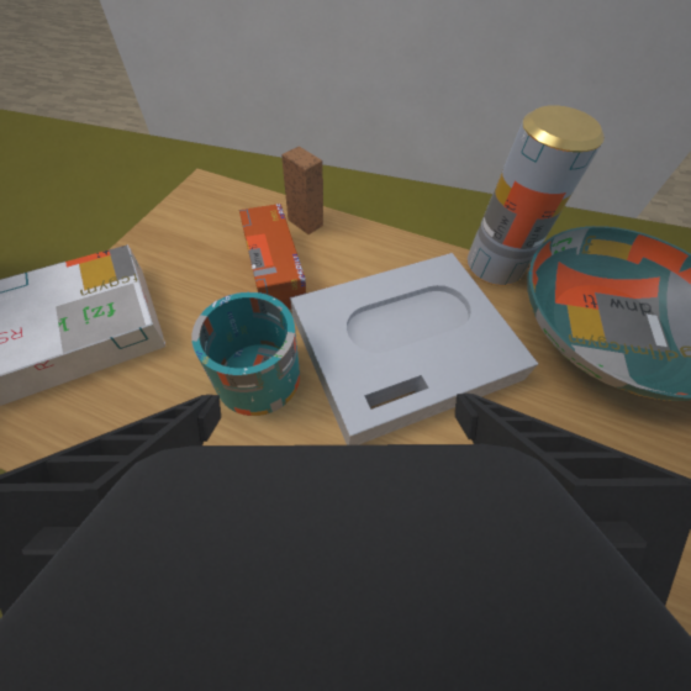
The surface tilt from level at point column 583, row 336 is 0 degrees.
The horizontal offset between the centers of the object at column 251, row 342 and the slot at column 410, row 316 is 4.8 in.
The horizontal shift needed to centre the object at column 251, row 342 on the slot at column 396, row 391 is 4.0 in.
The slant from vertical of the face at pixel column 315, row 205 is 0 degrees.
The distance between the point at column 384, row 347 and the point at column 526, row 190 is 5.9 in.
